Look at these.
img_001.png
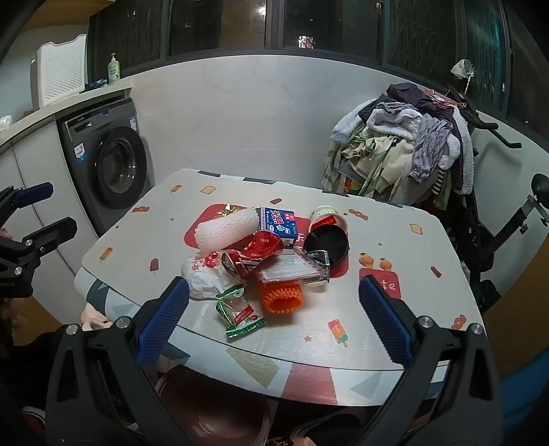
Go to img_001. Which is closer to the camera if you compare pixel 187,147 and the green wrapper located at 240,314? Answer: the green wrapper located at 240,314
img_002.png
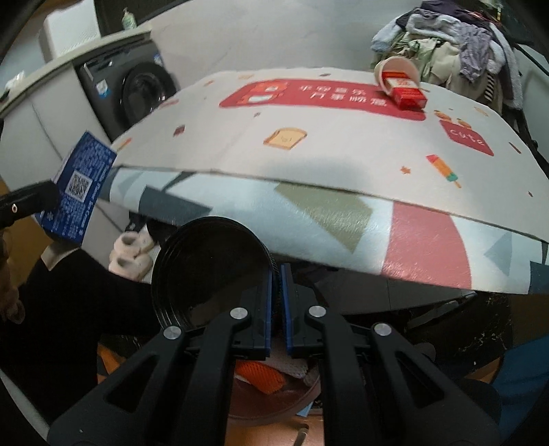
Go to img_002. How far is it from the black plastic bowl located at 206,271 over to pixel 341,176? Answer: approximately 139 millimetres
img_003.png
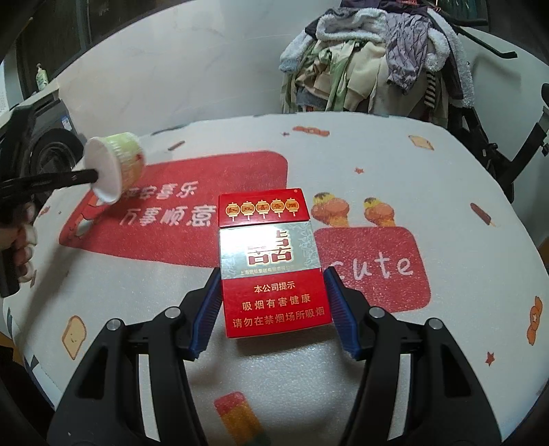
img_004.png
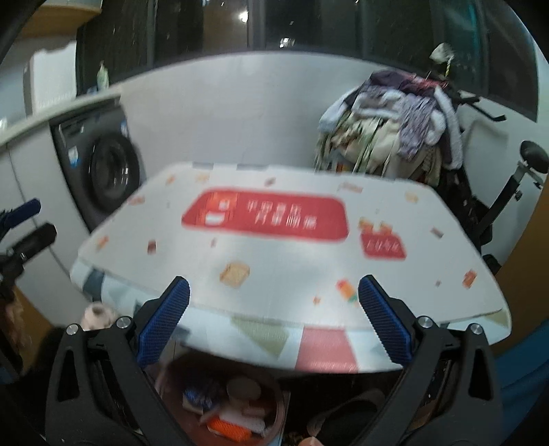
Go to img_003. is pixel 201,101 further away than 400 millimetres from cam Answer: yes
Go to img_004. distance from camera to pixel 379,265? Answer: approximately 342 millimetres
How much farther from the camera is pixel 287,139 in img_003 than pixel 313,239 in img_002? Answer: 138 millimetres
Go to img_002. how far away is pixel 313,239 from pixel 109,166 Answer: approximately 172 millimetres
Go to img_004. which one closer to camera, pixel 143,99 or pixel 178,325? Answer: pixel 178,325
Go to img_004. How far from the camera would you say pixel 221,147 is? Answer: approximately 1270 millimetres
